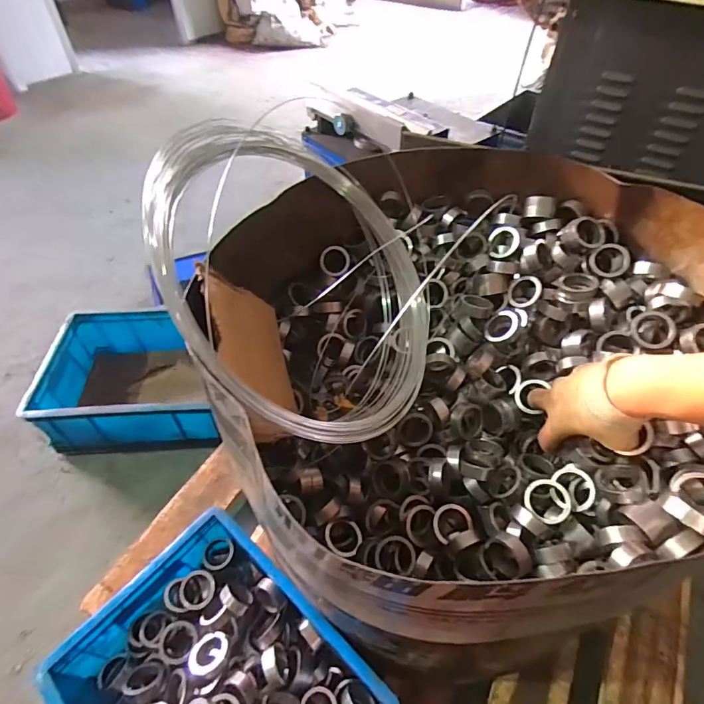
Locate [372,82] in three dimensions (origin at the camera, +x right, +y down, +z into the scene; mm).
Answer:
(110, -1457, 2312)

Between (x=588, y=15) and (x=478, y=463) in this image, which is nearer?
(x=478, y=463)

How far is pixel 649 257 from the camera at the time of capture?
0.561 metres

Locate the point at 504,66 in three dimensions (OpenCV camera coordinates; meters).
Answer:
(0.832, -1.561, 2.334)

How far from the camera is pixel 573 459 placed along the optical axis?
47.5cm

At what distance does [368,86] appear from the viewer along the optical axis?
2.293 metres

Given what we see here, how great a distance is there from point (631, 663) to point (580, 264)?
0.554 m

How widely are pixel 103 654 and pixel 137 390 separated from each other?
0.587 metres

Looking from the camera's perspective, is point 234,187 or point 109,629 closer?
point 109,629

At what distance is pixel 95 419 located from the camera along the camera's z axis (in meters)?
0.857

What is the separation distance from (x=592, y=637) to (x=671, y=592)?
0.137 meters

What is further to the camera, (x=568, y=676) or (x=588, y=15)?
(x=588, y=15)

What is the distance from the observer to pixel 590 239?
1.892 feet

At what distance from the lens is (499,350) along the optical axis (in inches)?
22.57

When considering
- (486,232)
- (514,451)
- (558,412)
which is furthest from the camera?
(486,232)

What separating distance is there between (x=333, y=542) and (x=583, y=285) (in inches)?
17.63

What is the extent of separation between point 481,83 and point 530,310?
7.474 ft

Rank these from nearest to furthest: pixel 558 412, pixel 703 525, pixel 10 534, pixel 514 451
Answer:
1. pixel 703 525
2. pixel 558 412
3. pixel 514 451
4. pixel 10 534

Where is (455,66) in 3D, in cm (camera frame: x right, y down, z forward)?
(58.7, -161.0, 241.3)

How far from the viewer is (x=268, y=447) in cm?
49.7

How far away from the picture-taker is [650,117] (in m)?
0.976

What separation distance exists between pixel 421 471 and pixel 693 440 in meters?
0.289

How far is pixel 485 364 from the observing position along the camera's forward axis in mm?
537
